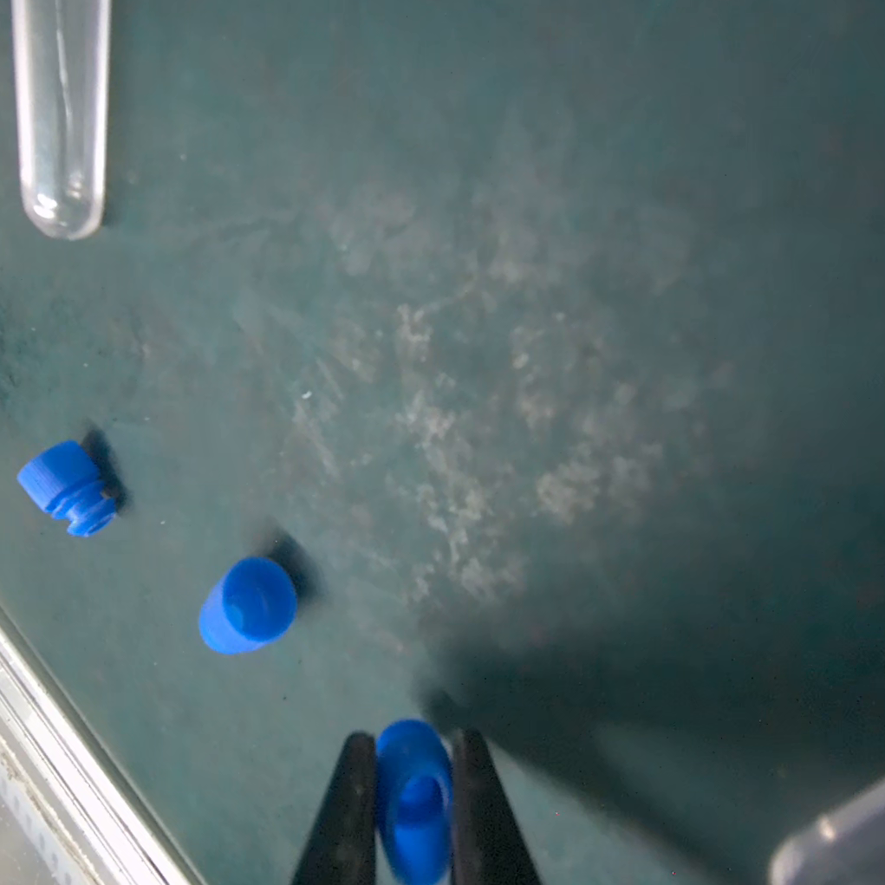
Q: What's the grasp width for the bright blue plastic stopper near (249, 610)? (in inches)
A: The bright blue plastic stopper near (249, 610): about 0.8 inches.
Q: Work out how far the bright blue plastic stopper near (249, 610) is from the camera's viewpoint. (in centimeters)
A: About 10.8 centimeters.
